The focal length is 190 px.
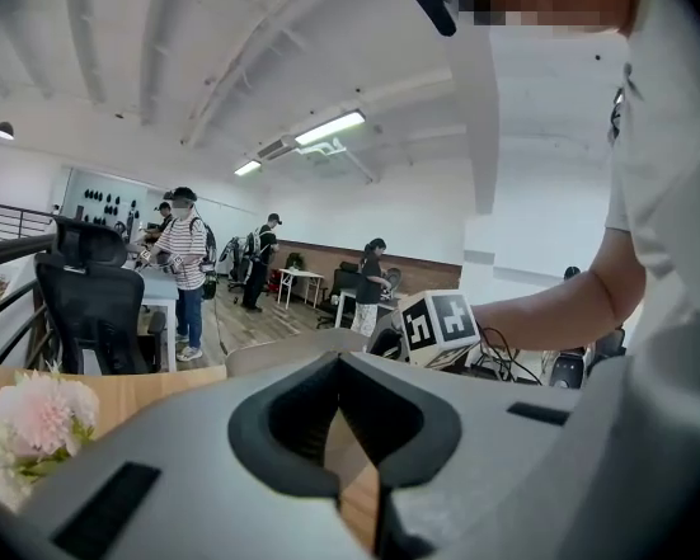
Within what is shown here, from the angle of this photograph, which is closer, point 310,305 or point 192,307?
point 192,307

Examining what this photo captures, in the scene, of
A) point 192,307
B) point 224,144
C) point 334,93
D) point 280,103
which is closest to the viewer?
point 192,307

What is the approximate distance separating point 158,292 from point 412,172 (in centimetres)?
373.2

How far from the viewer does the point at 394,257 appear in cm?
322.4

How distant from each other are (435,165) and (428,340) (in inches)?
139.07

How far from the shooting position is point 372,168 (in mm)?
3405

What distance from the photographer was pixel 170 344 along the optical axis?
0.975m

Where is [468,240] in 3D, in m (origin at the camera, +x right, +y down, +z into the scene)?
(1.582, -0.496, 2.334)

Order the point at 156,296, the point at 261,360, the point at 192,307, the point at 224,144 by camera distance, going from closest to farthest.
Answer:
the point at 261,360 → the point at 156,296 → the point at 192,307 → the point at 224,144

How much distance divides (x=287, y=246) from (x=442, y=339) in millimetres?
4912

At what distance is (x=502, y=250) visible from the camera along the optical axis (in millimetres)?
2194

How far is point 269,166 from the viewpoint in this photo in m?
3.979

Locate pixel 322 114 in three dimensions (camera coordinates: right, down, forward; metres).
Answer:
(-0.383, -2.506, 2.283)

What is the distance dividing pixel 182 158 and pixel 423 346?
20.357 feet

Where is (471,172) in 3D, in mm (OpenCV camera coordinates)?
(1949, -1638, 2484)

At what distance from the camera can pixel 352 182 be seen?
12.008 ft

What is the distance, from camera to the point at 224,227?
4711mm

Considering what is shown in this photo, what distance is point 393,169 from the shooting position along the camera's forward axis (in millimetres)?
3194

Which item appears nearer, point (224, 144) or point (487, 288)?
point (487, 288)

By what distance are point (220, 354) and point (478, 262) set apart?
3.303m

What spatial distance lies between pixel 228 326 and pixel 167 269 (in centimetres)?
128.3

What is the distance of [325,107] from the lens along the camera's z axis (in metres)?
2.160

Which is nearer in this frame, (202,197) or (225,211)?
(202,197)
